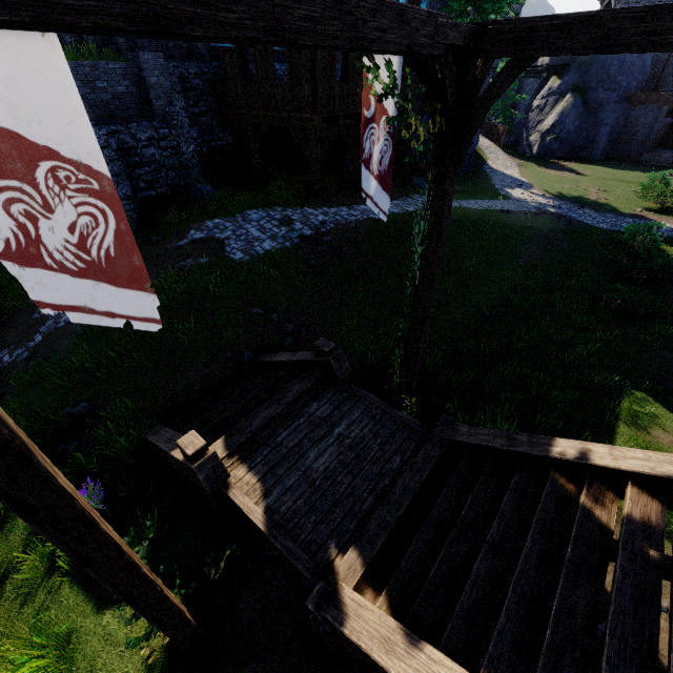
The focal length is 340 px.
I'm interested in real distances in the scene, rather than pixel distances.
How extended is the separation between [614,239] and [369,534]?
22167 mm

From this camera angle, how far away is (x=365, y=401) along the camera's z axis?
644 centimetres

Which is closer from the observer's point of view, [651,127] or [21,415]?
[21,415]

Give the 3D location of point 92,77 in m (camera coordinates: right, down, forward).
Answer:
(-8.92, -9.45, 12.27)

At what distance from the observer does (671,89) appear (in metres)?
36.4

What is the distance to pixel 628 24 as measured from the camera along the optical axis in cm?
329

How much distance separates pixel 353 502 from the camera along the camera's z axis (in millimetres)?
4910

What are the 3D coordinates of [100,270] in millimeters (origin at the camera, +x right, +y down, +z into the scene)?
(-1748, -487, 2492)

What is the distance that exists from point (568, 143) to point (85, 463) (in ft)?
157

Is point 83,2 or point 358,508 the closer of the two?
point 83,2

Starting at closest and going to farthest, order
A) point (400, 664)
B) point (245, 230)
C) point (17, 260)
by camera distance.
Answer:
point (17, 260)
point (400, 664)
point (245, 230)

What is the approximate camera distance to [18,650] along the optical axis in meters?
4.34

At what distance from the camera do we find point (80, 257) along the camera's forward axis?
2.36 metres

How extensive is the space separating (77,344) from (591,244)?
23486 mm

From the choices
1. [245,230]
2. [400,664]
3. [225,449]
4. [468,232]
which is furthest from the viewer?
[468,232]

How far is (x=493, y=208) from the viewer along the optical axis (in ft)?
69.2

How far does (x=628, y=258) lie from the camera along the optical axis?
15320 millimetres

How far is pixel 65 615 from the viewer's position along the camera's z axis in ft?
15.6

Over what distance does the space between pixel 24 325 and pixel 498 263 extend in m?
18.4

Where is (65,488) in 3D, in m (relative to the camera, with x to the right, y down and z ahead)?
(-1.82, 1.02, 2.26)

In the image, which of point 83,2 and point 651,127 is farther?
point 651,127

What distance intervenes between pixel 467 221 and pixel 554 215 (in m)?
9.55

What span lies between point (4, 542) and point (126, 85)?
15.4 meters
